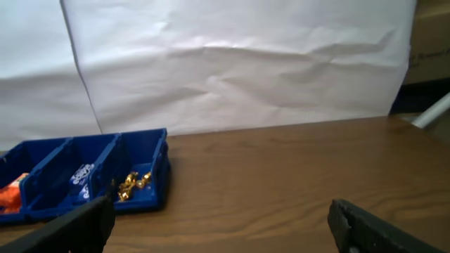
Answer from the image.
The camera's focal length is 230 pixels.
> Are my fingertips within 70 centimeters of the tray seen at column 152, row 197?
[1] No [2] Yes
[2] Yes
